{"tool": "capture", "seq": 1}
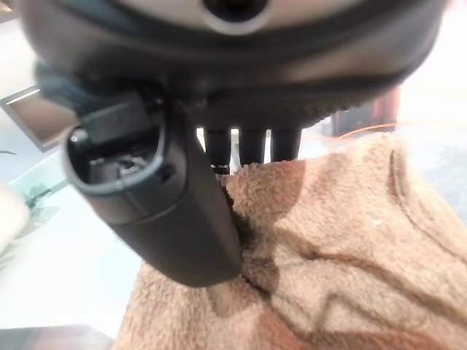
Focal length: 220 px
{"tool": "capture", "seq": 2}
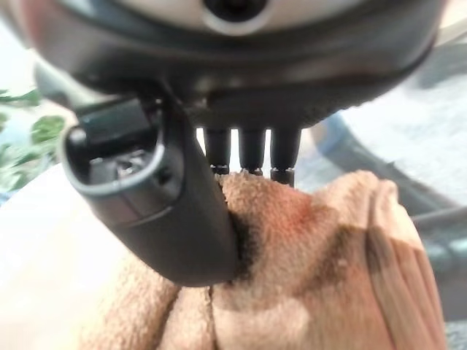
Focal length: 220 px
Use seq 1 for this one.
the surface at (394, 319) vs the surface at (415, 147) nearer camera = surface at (394, 319)
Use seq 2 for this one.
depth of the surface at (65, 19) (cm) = 4.1
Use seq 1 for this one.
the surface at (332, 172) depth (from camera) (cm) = 10.2
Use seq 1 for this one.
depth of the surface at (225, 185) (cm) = 10.2
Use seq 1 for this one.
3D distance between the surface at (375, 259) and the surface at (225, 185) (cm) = 6.8
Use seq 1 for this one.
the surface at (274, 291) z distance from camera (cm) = 8.9
